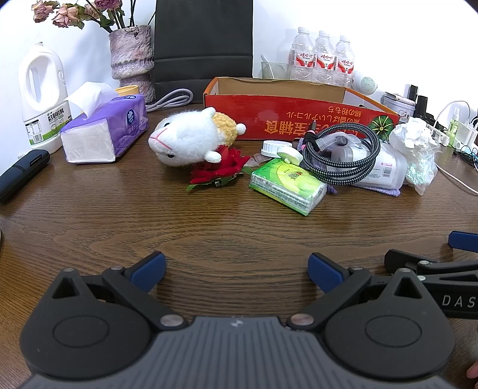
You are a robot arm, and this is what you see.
Operator: Two claims: the yellow cup at pixel column 130, row 89 is to the left of the red fabric flower at pixel column 205, row 172, or the yellow cup at pixel column 130, row 89 is to the right of the red fabric flower at pixel column 205, row 172, from the camera's view. Which direction appears in the true claim: right or left?
Robot: left
Operator: If a bug swapped left and right in a detector, which object would it wrongly call the right one, the green tissue pack at pixel column 286, row 182 or the red fabric flower at pixel column 205, row 172?
Robot: the red fabric flower
Operator: When the green tissue pack at pixel column 286, row 182 is spotted after the yellow cup at pixel column 130, row 89 during a straight side-to-side glance across the photo, toward which side, left or right, is the glance moving?
Robot: right
